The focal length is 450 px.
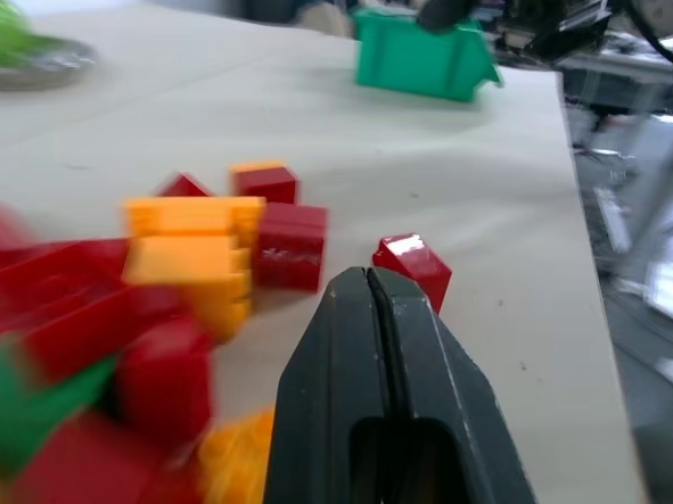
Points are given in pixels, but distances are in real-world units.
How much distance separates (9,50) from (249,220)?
0.374 m

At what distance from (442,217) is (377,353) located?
0.757ft

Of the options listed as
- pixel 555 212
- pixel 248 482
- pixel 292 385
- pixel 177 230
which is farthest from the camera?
pixel 555 212

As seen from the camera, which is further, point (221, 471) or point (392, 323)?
point (221, 471)

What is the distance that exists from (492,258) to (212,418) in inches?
6.85

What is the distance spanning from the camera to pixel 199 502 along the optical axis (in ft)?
0.385

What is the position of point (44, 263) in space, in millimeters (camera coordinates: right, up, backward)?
(-103, -4, -156)

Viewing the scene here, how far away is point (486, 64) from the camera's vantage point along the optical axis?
1.620 ft

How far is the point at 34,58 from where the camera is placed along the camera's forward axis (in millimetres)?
414

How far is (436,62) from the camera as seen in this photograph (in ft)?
1.656

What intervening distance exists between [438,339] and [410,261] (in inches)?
5.09

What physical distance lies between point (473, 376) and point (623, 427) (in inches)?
5.55

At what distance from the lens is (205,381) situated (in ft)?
0.447

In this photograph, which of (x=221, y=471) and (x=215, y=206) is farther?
(x=215, y=206)

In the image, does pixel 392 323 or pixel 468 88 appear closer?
pixel 392 323

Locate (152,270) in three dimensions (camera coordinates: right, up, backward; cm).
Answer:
(-6.7, -0.7, -16.3)

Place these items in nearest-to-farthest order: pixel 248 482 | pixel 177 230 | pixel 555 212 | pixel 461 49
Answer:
1. pixel 248 482
2. pixel 177 230
3. pixel 555 212
4. pixel 461 49

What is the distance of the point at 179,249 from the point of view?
0.176 metres

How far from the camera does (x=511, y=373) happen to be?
18.1cm

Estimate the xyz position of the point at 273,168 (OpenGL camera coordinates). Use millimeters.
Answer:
(-35, 46, -250)

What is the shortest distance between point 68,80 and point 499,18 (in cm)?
40.1

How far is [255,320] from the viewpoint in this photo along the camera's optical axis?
192 mm

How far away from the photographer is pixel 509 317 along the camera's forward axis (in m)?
0.209
